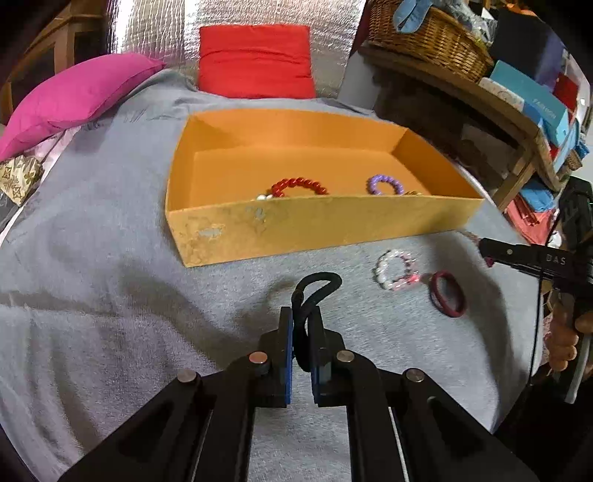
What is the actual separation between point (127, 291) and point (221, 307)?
84mm

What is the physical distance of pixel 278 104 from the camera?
484 millimetres

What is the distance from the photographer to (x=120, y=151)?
26.5 centimetres

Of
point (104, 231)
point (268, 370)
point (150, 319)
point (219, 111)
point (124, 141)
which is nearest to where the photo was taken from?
point (268, 370)

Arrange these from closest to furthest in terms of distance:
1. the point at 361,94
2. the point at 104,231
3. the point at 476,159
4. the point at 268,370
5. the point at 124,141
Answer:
the point at 268,370, the point at 104,231, the point at 124,141, the point at 476,159, the point at 361,94

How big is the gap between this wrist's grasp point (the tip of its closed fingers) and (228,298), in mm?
60

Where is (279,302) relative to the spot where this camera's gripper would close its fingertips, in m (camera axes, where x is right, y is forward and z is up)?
(-0.012, 0.037, -0.001)

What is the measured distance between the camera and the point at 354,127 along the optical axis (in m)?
0.31

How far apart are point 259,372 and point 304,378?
7.7 cm

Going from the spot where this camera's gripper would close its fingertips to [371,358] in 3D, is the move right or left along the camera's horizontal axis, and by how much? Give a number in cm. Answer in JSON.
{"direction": "right", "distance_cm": 5.5}

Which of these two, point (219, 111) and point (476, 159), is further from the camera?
point (476, 159)

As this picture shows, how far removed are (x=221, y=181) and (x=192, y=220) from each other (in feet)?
0.41

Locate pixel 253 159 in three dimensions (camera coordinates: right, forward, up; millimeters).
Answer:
(-57, 276, 124)

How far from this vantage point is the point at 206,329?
0.475 feet

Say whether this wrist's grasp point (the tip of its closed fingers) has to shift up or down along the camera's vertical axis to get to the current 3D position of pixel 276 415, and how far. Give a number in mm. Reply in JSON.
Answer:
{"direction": "down", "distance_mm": 67}

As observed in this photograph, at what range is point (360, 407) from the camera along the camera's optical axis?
0.05 meters

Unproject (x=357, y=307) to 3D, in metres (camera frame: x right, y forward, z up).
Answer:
(0.048, 0.172, -0.042)

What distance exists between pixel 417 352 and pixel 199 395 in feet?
0.54

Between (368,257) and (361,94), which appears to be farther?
(361,94)

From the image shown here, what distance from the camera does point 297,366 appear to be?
140mm

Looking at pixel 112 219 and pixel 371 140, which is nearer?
pixel 112 219

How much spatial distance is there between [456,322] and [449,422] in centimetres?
17.4

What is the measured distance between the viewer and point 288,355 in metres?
0.08

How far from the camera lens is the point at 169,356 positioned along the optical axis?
0.417 feet

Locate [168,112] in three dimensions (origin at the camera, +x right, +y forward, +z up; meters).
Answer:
(-0.258, 0.339, 0.286)

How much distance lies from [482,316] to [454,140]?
830 mm

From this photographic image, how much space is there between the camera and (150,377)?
0.373 feet
